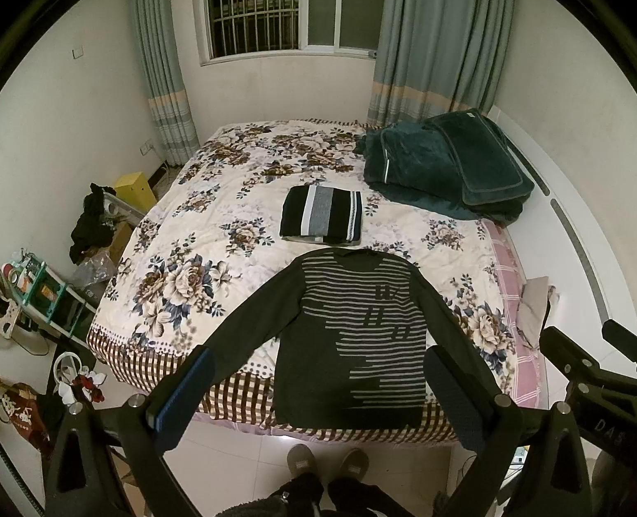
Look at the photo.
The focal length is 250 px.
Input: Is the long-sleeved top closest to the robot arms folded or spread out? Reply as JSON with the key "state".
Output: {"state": "spread out"}
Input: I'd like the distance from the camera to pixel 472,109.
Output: 107.1 centimeters.
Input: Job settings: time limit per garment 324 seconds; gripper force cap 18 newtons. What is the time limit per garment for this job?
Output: The time limit per garment is 324 seconds.
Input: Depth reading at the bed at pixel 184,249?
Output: 83.0 centimeters.
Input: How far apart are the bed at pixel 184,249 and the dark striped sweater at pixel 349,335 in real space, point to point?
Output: 63.9 centimeters.
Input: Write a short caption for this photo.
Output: Robot laundry folding in a bedroom
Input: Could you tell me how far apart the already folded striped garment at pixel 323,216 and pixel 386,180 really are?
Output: 35.6 centimeters.
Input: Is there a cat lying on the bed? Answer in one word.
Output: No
